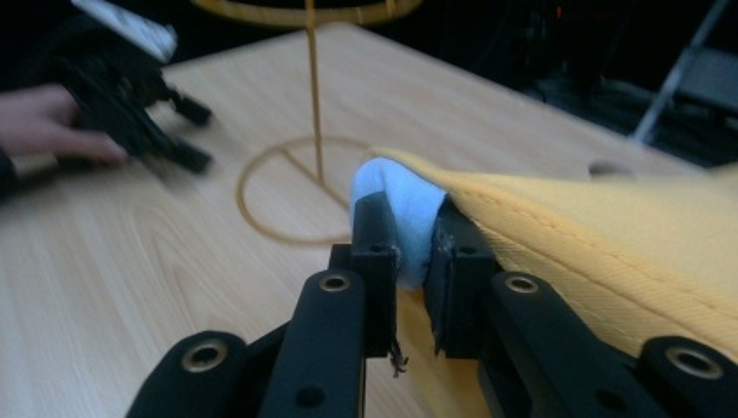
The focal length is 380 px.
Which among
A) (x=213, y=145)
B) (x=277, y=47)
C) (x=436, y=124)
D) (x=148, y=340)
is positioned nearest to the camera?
(x=148, y=340)

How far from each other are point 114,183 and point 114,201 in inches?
1.07

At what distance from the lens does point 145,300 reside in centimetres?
27.5

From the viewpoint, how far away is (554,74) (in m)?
1.960

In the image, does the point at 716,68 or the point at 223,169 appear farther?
the point at 716,68

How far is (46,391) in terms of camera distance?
0.746ft

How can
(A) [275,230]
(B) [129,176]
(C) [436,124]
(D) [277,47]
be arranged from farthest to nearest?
1. (D) [277,47]
2. (C) [436,124]
3. (B) [129,176]
4. (A) [275,230]

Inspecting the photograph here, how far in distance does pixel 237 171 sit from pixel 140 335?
18.2 cm

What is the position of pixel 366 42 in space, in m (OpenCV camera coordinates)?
(-0.002, -0.291, 0.657)

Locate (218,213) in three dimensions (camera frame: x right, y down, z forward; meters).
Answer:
(-0.135, 0.003, 0.342)

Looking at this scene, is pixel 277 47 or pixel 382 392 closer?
pixel 382 392

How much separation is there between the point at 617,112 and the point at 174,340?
2029 millimetres

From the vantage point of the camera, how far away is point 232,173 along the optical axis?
0.384 meters

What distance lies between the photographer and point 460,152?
0.422m

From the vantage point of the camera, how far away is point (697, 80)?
4.327ft

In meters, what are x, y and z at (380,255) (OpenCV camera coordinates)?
(0.003, 0.009, 0.077)

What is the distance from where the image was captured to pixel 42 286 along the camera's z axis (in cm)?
28.1

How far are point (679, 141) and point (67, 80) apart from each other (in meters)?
1.984

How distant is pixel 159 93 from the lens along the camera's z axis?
0.386 meters

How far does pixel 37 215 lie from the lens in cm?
33.5

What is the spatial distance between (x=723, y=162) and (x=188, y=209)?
1.902 metres

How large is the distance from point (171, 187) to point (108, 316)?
141mm

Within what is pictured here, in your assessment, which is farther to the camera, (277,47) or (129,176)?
(277,47)
